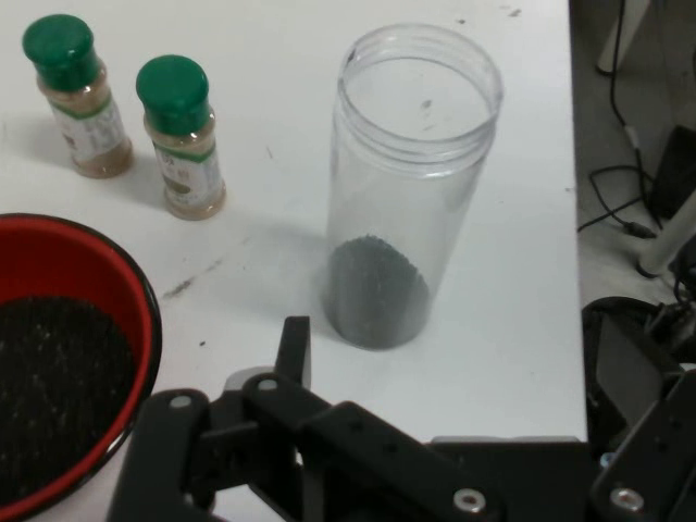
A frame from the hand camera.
[request] 3 centimetres wide hole, the jar pass or not
Answer yes or no.
[reply] No
[request] Which one is closer to the lens, the bowl or the jar, in this image?
[reply] The jar is nearer the lens.
